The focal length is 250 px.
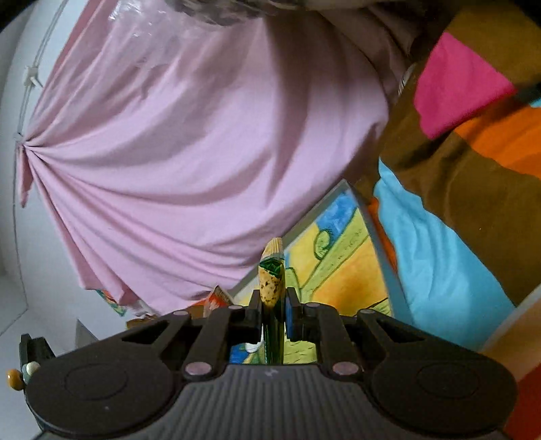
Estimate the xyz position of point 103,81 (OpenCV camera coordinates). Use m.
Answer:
(-0.386, -0.351, 0.392)

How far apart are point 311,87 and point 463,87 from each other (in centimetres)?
27.2

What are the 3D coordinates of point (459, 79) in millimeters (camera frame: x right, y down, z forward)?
(141, -118, 122)

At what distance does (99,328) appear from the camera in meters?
0.973

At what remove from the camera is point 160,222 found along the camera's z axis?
0.514 metres

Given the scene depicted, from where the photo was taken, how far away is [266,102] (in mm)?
362

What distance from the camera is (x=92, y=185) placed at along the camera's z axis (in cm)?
53.3

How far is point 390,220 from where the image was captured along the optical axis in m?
0.233

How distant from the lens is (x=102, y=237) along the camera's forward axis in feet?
1.810

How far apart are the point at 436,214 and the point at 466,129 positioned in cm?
7.0

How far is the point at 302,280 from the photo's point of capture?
0.327 meters

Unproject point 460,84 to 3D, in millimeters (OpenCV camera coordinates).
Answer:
(140, -113, 122)

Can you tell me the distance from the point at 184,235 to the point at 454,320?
0.476 metres

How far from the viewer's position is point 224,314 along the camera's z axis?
0.287ft

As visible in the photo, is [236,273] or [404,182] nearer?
[404,182]

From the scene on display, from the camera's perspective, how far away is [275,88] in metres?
0.345

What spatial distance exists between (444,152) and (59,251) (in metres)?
1.258

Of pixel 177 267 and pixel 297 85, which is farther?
pixel 177 267

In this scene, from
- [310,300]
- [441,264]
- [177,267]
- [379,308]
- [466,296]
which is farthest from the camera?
[177,267]

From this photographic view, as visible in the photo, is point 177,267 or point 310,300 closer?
point 310,300

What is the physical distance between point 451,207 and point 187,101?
44.2cm

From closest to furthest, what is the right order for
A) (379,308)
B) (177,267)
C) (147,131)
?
(379,308)
(147,131)
(177,267)

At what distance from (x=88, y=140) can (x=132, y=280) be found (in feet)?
1.286
